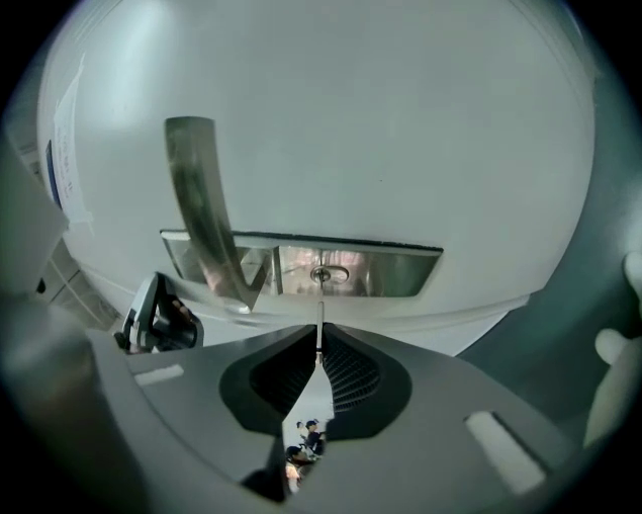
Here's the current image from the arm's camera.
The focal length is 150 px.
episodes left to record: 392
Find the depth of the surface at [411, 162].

Estimated at 100 mm.

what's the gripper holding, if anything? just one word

key

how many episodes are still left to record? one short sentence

there are 392 episodes left to record.

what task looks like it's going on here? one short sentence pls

a key is being lined up with or put into a lock on a white panel.

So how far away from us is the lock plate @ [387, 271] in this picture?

Around 158 mm.

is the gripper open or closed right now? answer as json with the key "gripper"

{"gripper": "closed"}

